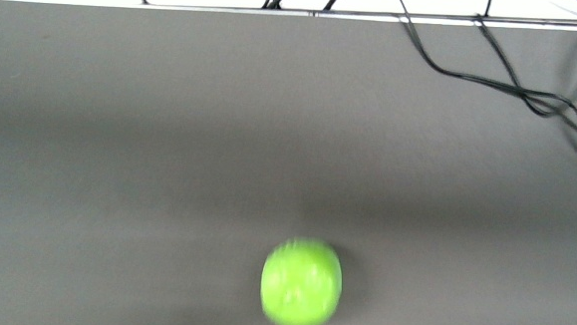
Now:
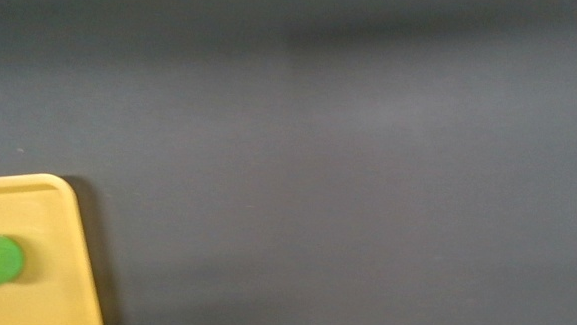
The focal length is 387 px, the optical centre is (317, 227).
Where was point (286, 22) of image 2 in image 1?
[307, 190]
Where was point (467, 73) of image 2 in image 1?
[555, 292]
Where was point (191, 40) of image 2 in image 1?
[170, 195]
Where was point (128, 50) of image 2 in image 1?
[80, 195]
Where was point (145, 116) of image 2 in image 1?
[88, 286]
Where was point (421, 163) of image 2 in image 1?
out of view
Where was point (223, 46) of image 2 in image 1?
[213, 209]
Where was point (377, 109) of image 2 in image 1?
[419, 324]
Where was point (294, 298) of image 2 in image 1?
out of view
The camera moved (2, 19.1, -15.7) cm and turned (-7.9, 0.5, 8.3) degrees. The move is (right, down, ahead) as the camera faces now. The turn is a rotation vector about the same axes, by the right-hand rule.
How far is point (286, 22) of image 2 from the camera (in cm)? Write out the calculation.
In image 1: (307, 190)
Lens distortion: small
Corrected for the turn = (307, 190) rotated by (7.9, -0.5, -8.3) degrees = (294, 137)
Shift in y = 137 - 22 = 115 px
Pixels from centre = 137 - 227 = -90 px
Depth = (focal length × move down - pixels from centre × move ahead) / shift = (387 × 19.1 - (-90) × (-15.7)) / 115 = (7391.7 - 1413) / 115 = 5978.7 / 115 = 52.0 cm
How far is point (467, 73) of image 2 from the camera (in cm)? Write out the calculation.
In image 1: (555, 292)
Lens distortion: small
Corrected for the turn = (555, 292) rotated by (7.9, -0.5, -8.3) degrees = (552, 204)
Shift in y = 204 - 73 = 131 px
Pixels from centre = 204 - 227 = -23 px
Depth = (focal length × move down - pixels from centre × move ahead) / shift = (387 × 19.1 - (-23) × (-15.7)) / 131 = (7391.7 - 361.1) / 131 = 7030.6 / 131 = 53.7 cm
